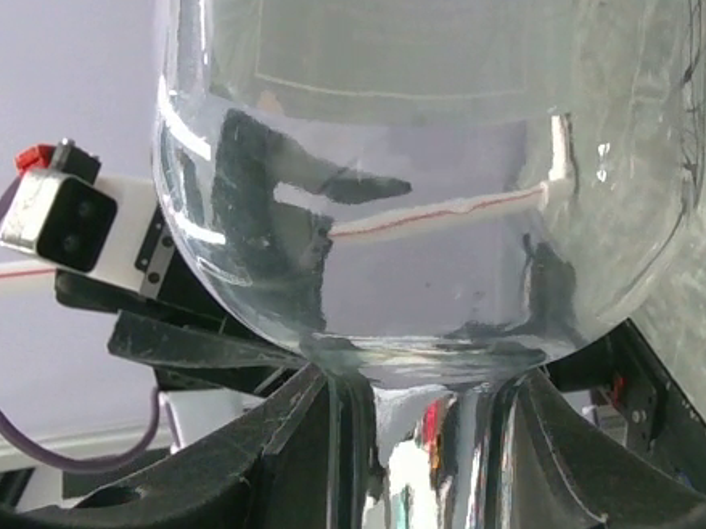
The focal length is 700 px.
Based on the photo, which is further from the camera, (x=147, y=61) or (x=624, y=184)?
(x=147, y=61)

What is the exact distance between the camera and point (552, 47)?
9.2cm

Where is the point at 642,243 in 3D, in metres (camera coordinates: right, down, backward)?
(0.043, -0.003, -0.098)

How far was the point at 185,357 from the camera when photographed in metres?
0.361

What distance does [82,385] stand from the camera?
93.5 centimetres

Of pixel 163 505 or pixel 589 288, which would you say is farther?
pixel 589 288

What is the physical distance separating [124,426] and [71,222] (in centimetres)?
67.6

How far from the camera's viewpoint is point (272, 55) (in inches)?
3.85

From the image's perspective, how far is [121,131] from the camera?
0.791 meters

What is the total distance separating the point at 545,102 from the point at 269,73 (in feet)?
0.125

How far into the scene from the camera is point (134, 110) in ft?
2.569

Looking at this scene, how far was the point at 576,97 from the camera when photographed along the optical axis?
0.304 ft

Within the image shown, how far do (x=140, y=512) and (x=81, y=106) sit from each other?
78.3cm

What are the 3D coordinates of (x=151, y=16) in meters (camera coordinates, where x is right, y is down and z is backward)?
(-0.200, -0.251, -0.742)

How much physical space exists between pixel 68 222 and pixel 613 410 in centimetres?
49.9

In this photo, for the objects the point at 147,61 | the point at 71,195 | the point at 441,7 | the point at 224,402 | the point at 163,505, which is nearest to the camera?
the point at 163,505

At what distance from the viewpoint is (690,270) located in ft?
1.592

